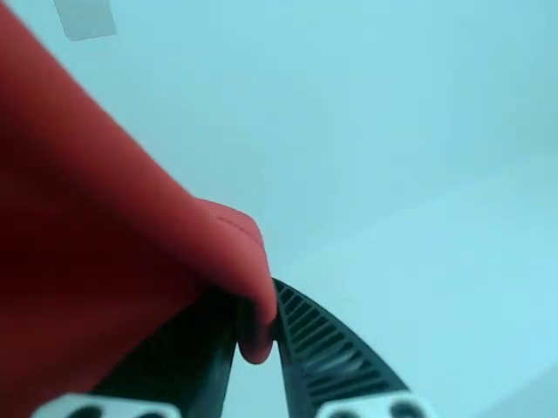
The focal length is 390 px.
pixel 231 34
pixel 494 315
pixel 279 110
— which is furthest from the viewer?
pixel 494 315

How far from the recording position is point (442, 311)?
2.415 ft

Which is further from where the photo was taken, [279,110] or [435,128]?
[435,128]

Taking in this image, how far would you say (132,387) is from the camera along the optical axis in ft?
0.263

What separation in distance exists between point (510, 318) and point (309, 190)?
439mm

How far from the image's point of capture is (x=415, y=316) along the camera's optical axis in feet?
2.402

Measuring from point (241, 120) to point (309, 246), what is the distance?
0.293 m

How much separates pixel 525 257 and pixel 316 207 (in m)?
0.426

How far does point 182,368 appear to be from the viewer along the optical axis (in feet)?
0.284

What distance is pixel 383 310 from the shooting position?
0.738m

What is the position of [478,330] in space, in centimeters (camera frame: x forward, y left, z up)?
(71.9, -34.7, -22.1)

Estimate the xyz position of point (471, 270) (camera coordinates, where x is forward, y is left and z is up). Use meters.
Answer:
(0.769, -0.358, -0.119)

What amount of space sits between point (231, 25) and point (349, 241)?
0.456m

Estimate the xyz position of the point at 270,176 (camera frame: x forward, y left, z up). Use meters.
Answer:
(0.683, 0.029, 0.058)

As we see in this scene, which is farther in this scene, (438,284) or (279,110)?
(438,284)

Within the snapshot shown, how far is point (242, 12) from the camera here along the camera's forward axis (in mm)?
553

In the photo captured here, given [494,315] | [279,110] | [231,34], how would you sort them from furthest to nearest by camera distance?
[494,315] > [279,110] > [231,34]

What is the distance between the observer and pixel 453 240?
2.615 feet

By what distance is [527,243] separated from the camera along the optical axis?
792 millimetres

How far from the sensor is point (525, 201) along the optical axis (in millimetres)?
832

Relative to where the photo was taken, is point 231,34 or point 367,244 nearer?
point 231,34

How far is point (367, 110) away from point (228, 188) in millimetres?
277

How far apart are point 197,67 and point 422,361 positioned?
614mm
